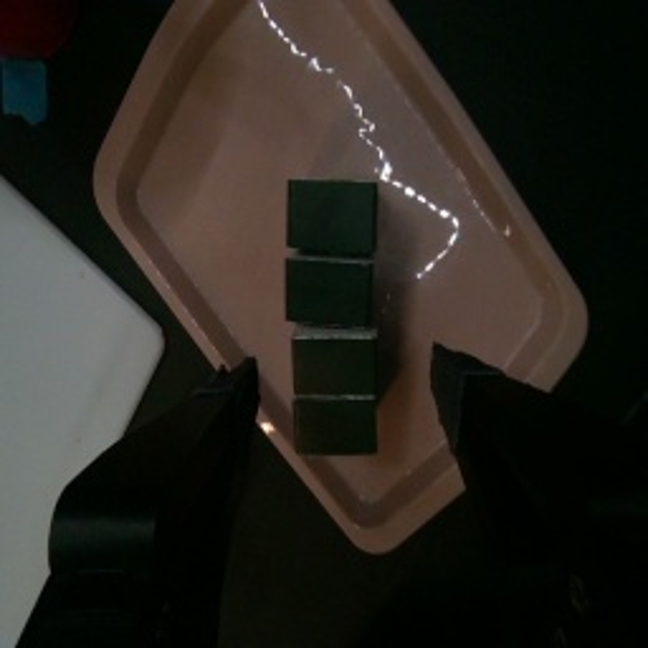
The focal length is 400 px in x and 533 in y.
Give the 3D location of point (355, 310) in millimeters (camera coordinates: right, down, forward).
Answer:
(12, -4, 162)

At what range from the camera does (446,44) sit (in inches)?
7.02

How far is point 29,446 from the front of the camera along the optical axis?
22.8 cm

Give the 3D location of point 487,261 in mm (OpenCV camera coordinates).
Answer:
(78, -23, 191)

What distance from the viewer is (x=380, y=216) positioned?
19.1cm

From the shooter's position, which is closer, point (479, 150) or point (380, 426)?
point (479, 150)

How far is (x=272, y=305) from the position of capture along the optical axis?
20.3cm

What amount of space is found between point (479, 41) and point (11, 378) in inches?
10.93

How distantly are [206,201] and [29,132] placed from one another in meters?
0.096

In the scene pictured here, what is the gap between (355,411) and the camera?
0.540 ft

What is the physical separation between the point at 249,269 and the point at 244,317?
0.019 m

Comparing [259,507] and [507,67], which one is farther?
[259,507]

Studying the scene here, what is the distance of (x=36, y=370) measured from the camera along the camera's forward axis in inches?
8.65

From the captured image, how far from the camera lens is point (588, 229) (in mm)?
186

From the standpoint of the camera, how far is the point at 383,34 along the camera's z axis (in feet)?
0.571

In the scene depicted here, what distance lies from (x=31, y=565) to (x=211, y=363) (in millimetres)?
156

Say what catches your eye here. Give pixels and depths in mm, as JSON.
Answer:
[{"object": "sushi roll", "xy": [330, 317], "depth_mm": 163}, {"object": "pink tray", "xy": [229, 155], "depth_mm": 193}]
